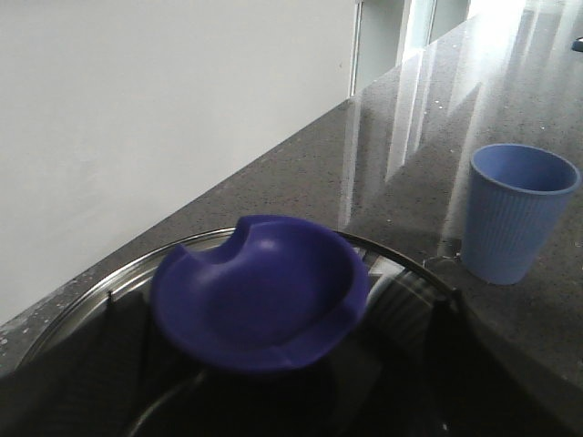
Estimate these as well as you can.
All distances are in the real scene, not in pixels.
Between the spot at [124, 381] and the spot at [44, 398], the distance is 3 centimetres.
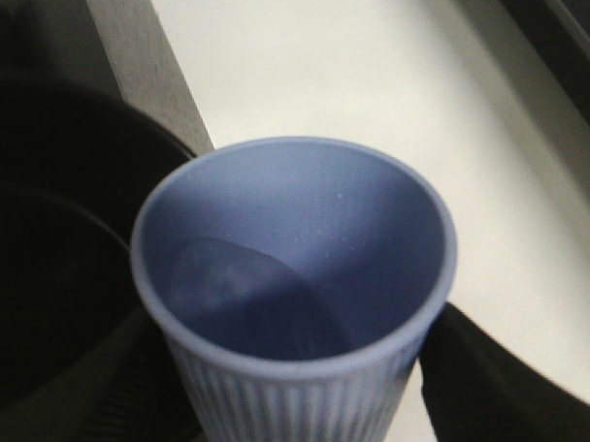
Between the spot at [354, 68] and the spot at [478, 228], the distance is 17 centimetres.
